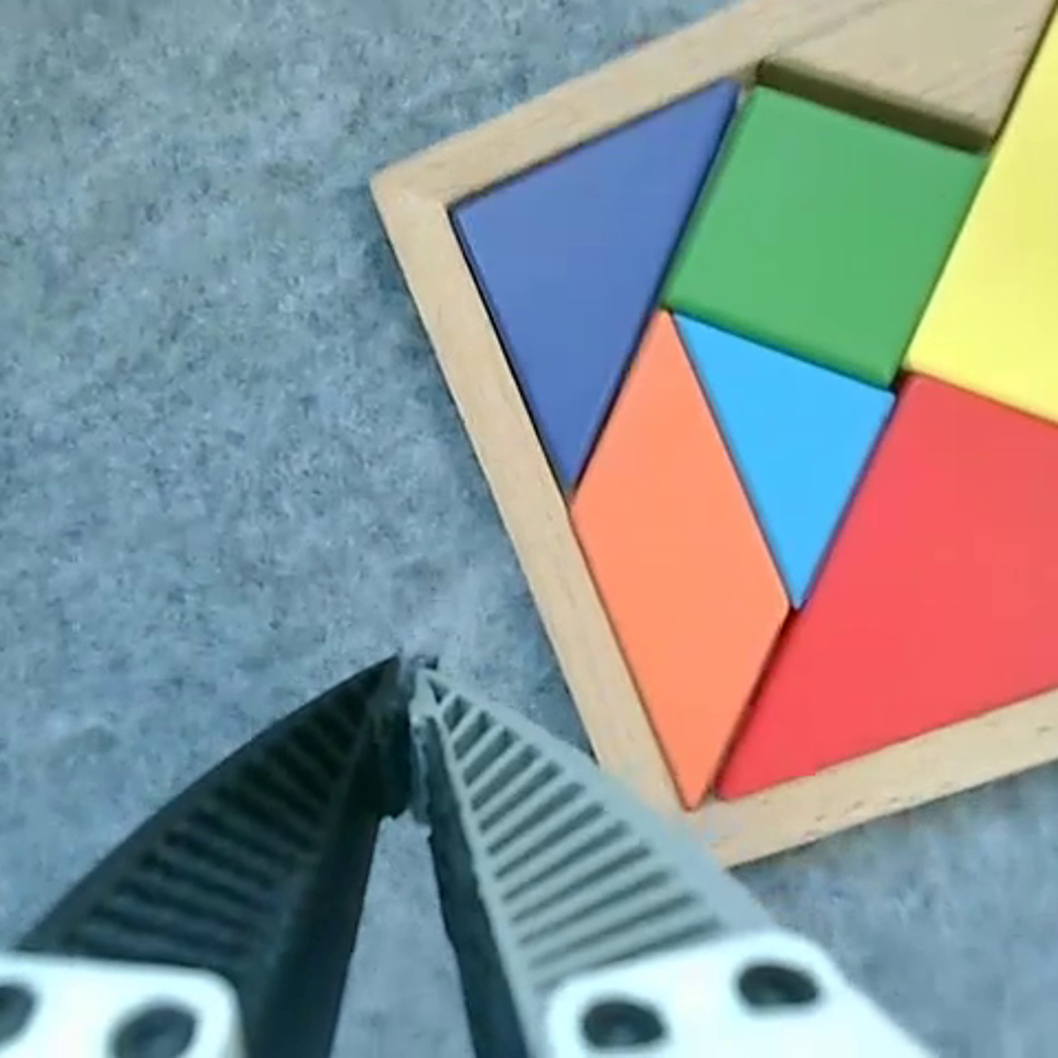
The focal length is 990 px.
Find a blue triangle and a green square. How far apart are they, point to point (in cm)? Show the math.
Blue triangle: pixel (799, 424), depth ~ 14.4 cm
Green square: pixel (827, 219), depth ~ 14.3 cm
Gap in the image plane ~ 2.9 cm
Depth gap = 14.4 - 14.3 = 0.1 cm
Straight-line distance = sqrt(gap in the image plane**2 + depth gap**2) = sqrt(2.9**2 + 0.1**2) = 2.9 cm
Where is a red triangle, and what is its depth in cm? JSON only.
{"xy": [995, 574], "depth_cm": 13.9}
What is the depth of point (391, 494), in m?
0.164
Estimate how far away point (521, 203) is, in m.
0.156
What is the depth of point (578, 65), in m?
0.162
